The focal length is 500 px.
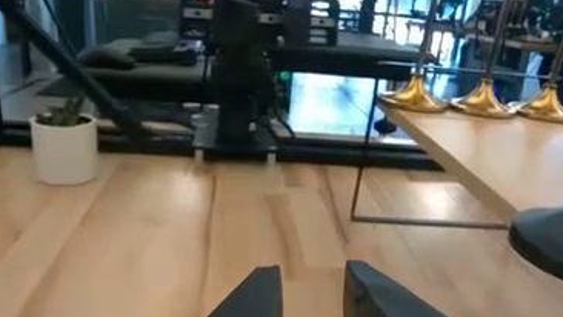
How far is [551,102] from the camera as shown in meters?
0.50

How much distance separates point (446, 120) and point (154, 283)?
294 millimetres

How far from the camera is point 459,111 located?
1.618 feet

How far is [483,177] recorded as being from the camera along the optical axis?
0.31 metres

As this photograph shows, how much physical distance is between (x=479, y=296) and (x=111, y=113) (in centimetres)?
53.6

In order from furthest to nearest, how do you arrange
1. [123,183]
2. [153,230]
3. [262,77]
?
[262,77] > [123,183] > [153,230]

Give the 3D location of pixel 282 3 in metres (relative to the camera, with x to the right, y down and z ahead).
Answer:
(0.000, -0.173, 0.575)

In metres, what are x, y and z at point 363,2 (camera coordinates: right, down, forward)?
(0.236, -0.447, 1.476)

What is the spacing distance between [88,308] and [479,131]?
349mm

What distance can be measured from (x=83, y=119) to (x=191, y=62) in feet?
1.78

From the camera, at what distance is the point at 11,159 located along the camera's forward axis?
0.67 meters

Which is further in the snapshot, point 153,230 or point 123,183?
point 123,183

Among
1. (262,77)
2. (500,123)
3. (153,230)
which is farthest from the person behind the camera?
(262,77)

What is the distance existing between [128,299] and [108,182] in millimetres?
263

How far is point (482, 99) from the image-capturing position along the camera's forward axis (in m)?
0.49

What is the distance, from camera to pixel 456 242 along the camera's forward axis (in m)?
0.54

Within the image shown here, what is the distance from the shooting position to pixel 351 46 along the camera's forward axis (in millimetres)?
1071

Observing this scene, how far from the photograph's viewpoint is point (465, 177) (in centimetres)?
32.2

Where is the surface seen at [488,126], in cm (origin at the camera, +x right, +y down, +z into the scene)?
(18.2, -2.7, 44.6)

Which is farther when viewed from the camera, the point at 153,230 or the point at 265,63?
the point at 265,63

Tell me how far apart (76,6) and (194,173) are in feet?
17.10

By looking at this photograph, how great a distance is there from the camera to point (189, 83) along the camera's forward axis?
1.03m

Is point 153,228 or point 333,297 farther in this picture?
point 153,228
